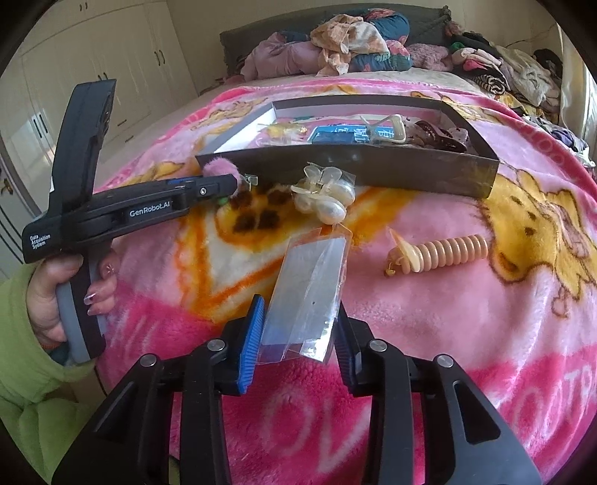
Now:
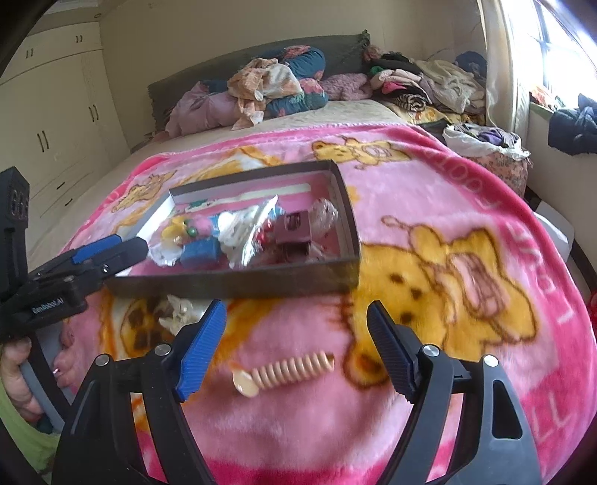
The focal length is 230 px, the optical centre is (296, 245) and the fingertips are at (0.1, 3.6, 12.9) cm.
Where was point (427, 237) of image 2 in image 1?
[530, 181]
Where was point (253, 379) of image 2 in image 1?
[416, 253]
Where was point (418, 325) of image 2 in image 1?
[540, 238]
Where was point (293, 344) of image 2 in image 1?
[445, 229]
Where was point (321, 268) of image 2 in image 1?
[469, 161]
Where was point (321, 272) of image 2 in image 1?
[468, 165]
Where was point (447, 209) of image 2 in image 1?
[539, 168]
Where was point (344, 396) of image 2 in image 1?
[494, 288]
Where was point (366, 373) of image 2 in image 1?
[506, 270]
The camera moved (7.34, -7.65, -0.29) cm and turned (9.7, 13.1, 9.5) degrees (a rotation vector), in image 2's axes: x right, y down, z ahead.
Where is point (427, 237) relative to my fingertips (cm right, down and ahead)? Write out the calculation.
In image 1: (530, 181)
Lens distortion: too large to triangulate
Depth ~ 23.0 cm
Right of the camera ~ 14.9 cm
Down from the camera ~ -0.9 cm
Offset = (right, down, depth) - fingertips = (14.9, -0.9, 23.0) - (0.1, 3.6, 12.9) = (14.8, -4.5, 10.1) cm
Would the fingertips close on that exact spot? no
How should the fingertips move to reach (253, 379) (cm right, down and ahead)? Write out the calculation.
In image 1: (416, 253)
Lens distortion: too large to triangulate
Depth ~ 14.1 cm
Right of the camera ~ -3.1 cm
Down from the camera ~ 9.5 cm
Offset = (right, down, depth) - fingertips = (-3.1, 9.5, 14.1) - (0.1, 3.6, 12.9) = (-3.2, 5.9, 1.2) cm
Would the fingertips close on that exact spot? no
